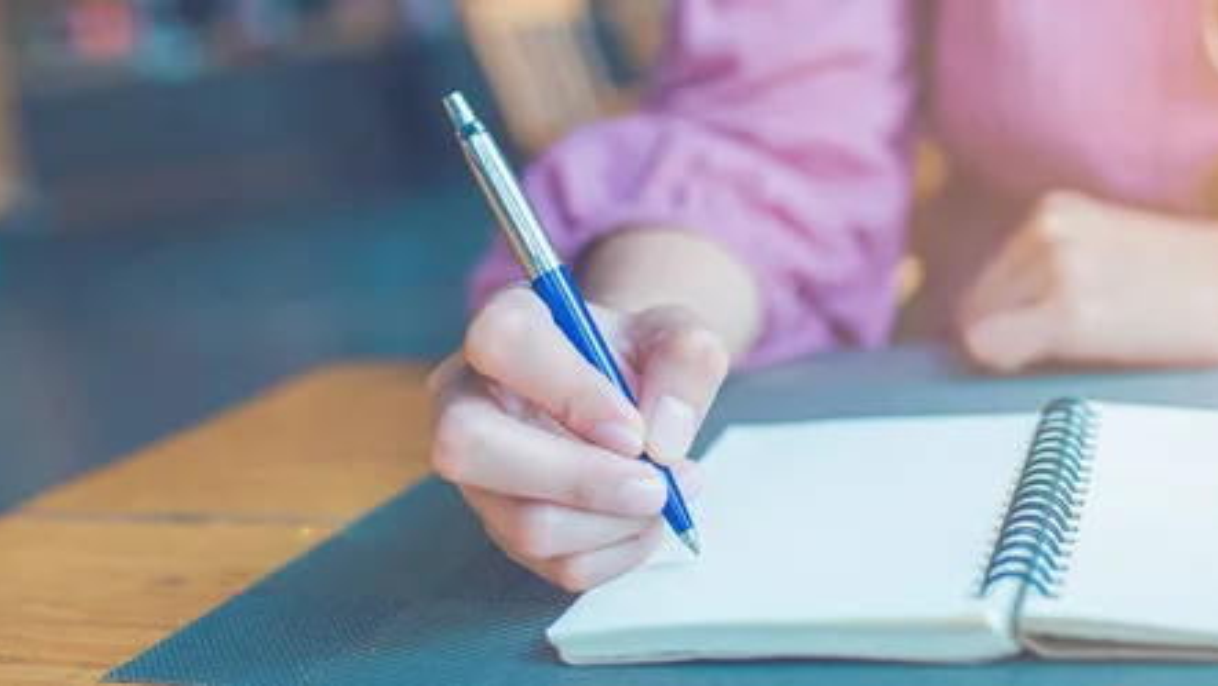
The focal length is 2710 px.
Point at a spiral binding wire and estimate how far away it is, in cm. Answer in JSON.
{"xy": [1045, 500], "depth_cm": 73.7}
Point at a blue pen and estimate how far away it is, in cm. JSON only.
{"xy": [549, 271], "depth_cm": 74.6}
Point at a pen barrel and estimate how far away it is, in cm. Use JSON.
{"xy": [602, 362], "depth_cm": 74.0}
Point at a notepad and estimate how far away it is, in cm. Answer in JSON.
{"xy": [1087, 541], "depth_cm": 71.0}
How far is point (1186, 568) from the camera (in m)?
0.690
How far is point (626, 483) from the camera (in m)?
0.713
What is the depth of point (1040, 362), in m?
0.950
